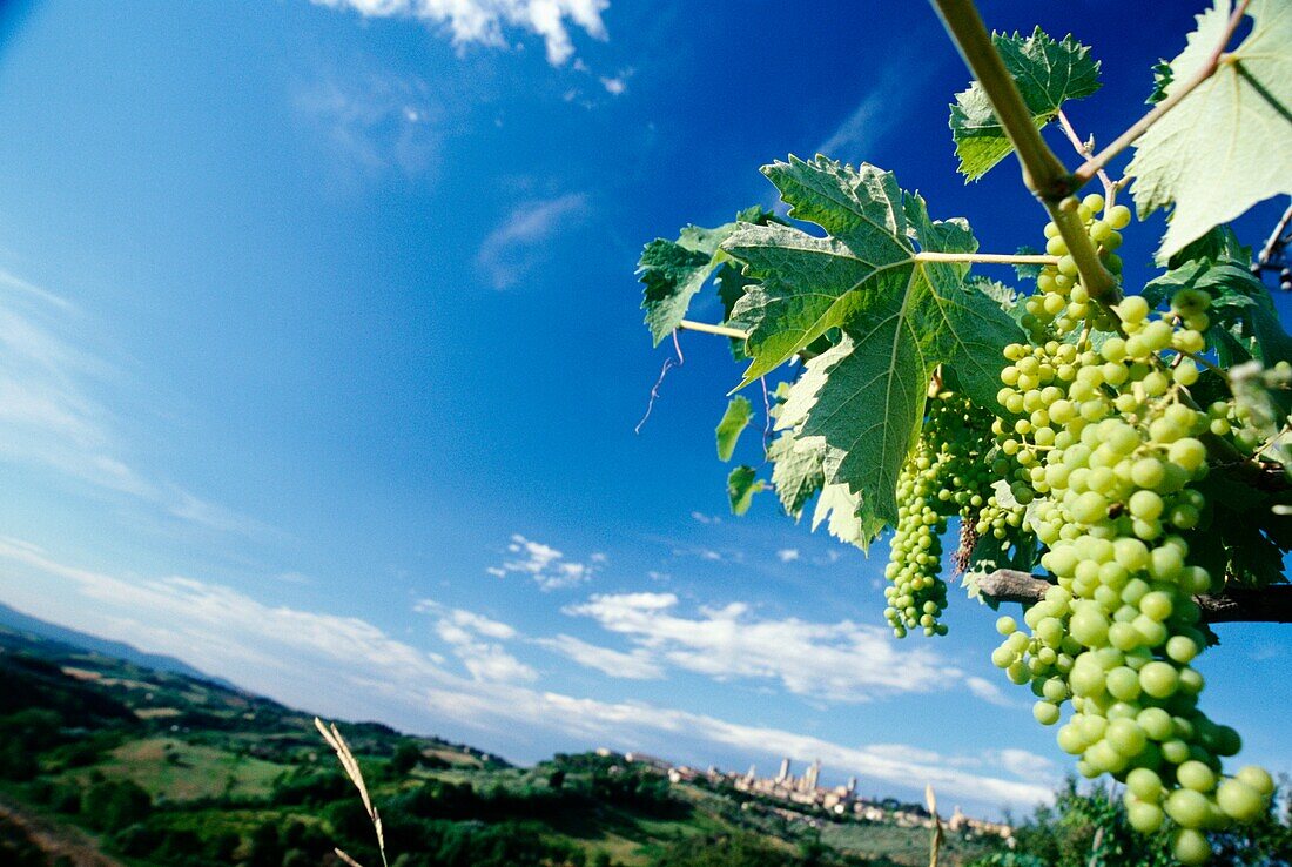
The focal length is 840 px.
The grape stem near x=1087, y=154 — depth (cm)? 34.9 centimeters
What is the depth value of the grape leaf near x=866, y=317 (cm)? 36.3 centimeters
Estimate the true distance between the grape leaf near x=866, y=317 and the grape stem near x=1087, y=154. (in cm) 11.0 centimeters
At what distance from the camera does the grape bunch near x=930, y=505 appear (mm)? 439 millimeters
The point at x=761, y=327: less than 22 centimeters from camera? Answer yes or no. no
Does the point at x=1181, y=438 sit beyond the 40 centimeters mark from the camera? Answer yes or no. no
